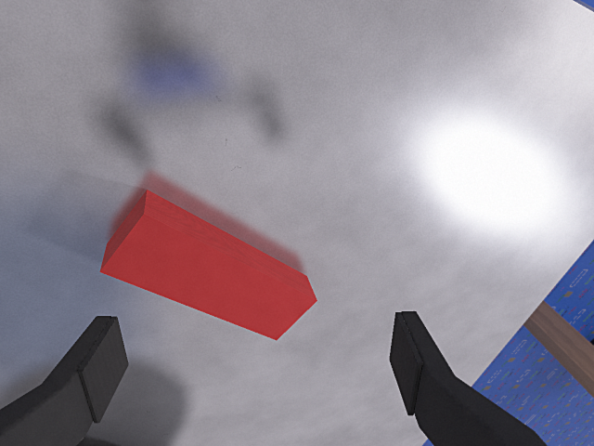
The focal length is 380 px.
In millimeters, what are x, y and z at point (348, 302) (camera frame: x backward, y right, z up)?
(-272, 37, -57)

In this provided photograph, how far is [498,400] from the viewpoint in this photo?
2309mm

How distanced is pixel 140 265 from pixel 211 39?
0.352 feet

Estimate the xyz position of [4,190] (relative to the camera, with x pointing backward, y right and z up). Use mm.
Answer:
(-170, -131, 15)

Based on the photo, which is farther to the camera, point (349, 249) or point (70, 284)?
point (349, 249)

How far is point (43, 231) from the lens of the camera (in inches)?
7.29

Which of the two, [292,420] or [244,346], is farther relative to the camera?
[292,420]

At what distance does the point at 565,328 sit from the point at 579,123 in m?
1.776

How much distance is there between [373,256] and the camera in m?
0.253

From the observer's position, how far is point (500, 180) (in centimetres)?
24.5

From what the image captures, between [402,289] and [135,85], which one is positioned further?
[402,289]

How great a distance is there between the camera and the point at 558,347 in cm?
148.7

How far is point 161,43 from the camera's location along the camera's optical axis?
0.507 ft

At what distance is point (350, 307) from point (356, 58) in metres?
0.169

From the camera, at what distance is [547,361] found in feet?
7.194

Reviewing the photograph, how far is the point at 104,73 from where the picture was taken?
15.5cm

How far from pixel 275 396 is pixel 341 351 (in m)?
0.067
